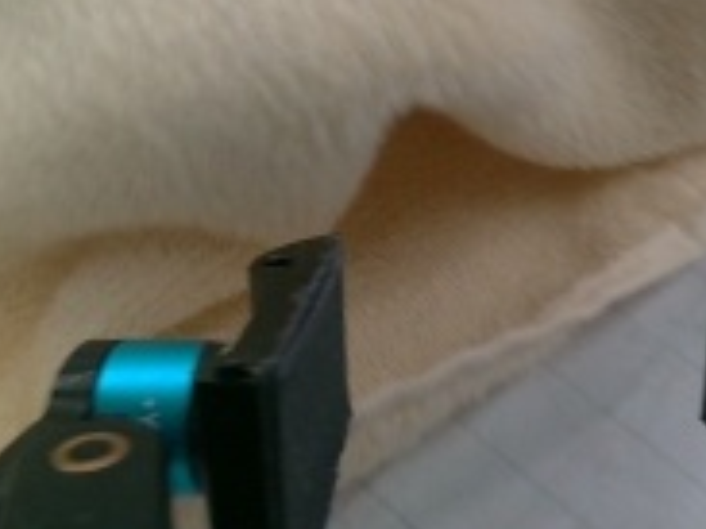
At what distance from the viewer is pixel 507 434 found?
146 millimetres

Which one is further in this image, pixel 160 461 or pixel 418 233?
pixel 418 233

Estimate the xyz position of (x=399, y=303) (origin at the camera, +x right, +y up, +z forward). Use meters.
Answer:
(0.009, -0.007, 0.159)

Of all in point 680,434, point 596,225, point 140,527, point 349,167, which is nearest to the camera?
point 140,527

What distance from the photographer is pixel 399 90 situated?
0.409ft

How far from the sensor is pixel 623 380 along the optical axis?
15.2 centimetres

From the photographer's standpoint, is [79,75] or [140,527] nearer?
[140,527]

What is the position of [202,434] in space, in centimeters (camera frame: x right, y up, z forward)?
(-1.3, -1.5, 7.9)

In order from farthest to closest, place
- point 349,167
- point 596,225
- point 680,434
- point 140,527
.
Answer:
point 596,225
point 680,434
point 349,167
point 140,527

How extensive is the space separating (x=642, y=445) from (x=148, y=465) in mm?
102

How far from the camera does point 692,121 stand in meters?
0.152

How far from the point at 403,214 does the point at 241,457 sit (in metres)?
0.093

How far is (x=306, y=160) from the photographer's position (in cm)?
10.8

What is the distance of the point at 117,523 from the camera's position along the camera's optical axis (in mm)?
64

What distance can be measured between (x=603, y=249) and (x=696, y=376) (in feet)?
0.101

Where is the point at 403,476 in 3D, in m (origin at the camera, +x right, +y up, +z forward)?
(0.009, -0.036, 0.142)

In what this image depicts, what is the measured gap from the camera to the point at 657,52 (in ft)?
0.471

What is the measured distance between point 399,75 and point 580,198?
60mm

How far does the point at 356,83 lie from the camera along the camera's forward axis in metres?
0.121

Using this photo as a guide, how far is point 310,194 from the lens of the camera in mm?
114

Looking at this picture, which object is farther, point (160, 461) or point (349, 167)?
point (349, 167)

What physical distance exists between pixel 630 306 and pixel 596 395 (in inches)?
0.86

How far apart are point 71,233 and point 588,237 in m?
0.096
